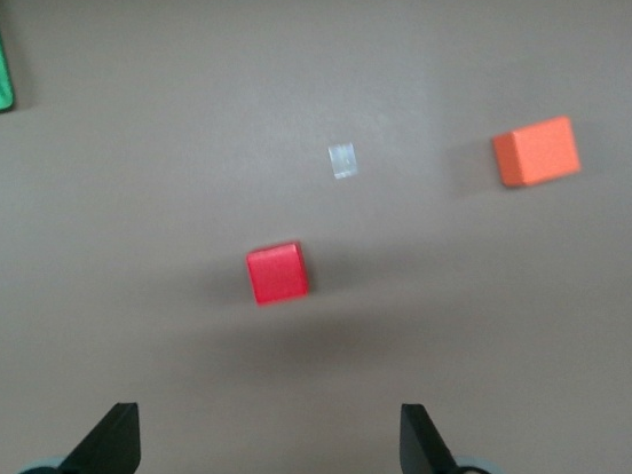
How far is the red block at pixel (277, 273) in front of your fingers, counting only the direction they point in mm? Answer: Approximately 250 millimetres
Per the end effector's camera, does it need to go up or down to point at the red block at pixel (277, 273)? Answer: Up
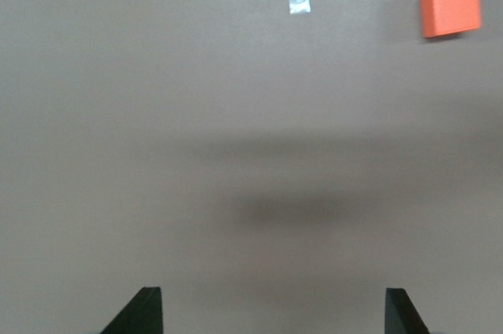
How far is the orange cube at pixel (450, 11) in front of your fingers, counting only the direction they point in mm? Answer: Approximately 272 millimetres
Per the end effector's camera, does it need to go up or down to point at the orange cube at pixel (450, 11)? Answer: Up
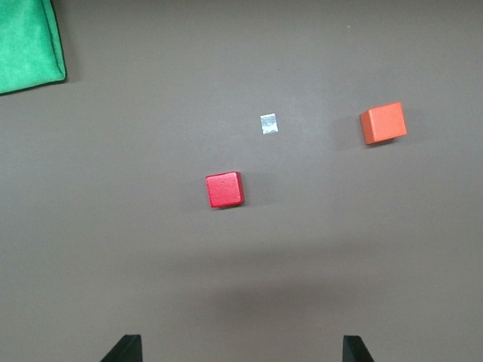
How far is the orange cube in front of your fingers, counting only the direction they point in mm? Answer: Approximately 355 millimetres
Per the end effector's camera, does it need to go up or down to point at the red block? Answer: Up
